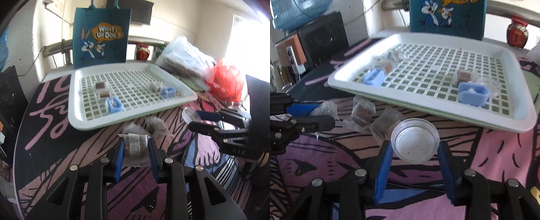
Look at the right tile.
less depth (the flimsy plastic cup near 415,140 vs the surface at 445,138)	The flimsy plastic cup near 415,140
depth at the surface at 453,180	7.3 cm
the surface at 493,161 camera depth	13.5 cm
